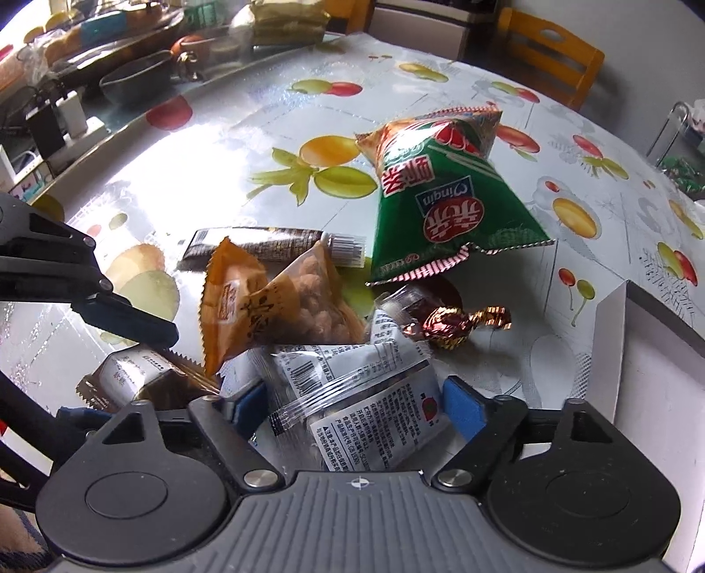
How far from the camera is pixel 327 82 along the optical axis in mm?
374

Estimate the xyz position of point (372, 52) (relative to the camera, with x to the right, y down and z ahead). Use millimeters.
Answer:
(24, -457, 472)

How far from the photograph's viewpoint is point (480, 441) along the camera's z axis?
70 mm

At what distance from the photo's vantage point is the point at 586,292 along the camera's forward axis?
0.217 m

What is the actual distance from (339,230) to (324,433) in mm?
153

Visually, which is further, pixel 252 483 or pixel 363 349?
pixel 363 349

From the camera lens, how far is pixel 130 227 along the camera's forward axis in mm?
217

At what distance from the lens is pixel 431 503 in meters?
0.047

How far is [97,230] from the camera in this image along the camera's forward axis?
21.4 centimetres

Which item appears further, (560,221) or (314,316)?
(560,221)

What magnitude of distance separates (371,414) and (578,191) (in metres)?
0.341

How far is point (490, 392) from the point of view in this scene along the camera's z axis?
0.564 feet

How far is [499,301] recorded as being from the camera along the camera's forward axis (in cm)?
20.5

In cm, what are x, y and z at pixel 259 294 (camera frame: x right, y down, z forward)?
(-4.3, -0.4, 13.7)

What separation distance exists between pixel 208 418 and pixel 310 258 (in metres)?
0.112

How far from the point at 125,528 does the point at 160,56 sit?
2.037 feet

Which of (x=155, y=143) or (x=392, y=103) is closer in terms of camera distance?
(x=155, y=143)
